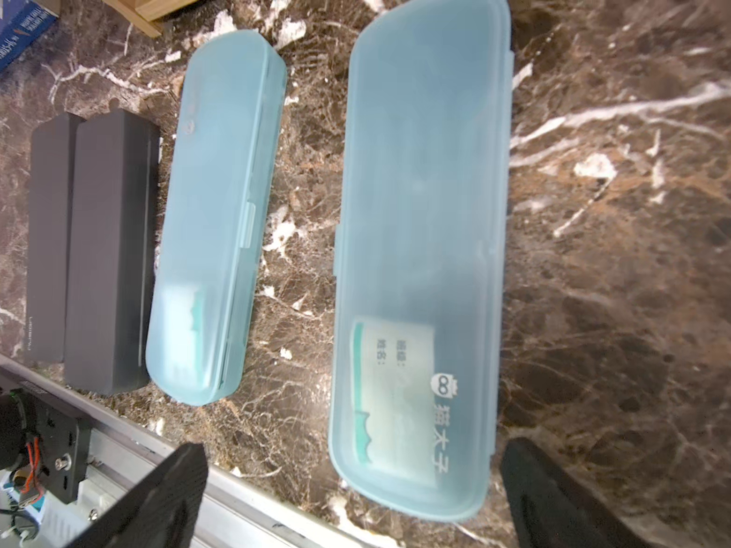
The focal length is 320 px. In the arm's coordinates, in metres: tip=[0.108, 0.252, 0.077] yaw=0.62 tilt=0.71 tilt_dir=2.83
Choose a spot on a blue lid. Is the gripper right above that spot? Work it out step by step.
Blue lid: at (419, 262)
Going straight down, the gripper lands at: (402, 412)
Offset right in the picture ~ 0.009 m
Offset up in the picture ~ 0.062 m
Picture right, in the arm's axes = (cos(yaw), sin(yaw)) = (cos(0.62), sin(0.62)) = (0.814, 0.581)
Picture up, in the arm's axes = (-sin(yaw), cos(yaw)) = (-0.581, 0.814)
Move = offset right * picture right + offset up * picture up = 0.009 * (0.814, 0.581) + 0.062 * (-0.581, 0.814) = (-0.029, 0.056) m
New position = tip + move = (0.108, 0.252) + (-0.029, 0.056) = (0.079, 0.308) m
Distance to move = sqrt((-0.029)**2 + 0.056**2) = 0.063 m
Lined up (within 0.02 m)? 0.063 >= 0.02, so no
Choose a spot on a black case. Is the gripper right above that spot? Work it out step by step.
Black case: at (115, 162)
Going straight down, the gripper lands at: (402, 412)
Offset right in the picture ~ -0.206 m
Offset up in the picture ~ 0.141 m
Picture right, in the arm's axes = (cos(yaw), sin(yaw)) = (cos(0.62), sin(0.62)) = (0.814, 0.581)
Picture up, in the arm's axes = (-sin(yaw), cos(yaw)) = (-0.581, 0.814)
Move = offset right * picture right + offset up * picture up = -0.206 * (0.814, 0.581) + 0.141 * (-0.581, 0.814) = (-0.250, -0.005) m
New position = tip + move = (0.108, 0.252) + (-0.250, -0.005) = (-0.142, 0.247) m
Distance to move = sqrt((-0.250)**2 + (-0.005)**2) = 0.250 m
Lined up (within 0.02 m)? 0.250 >= 0.02, so no
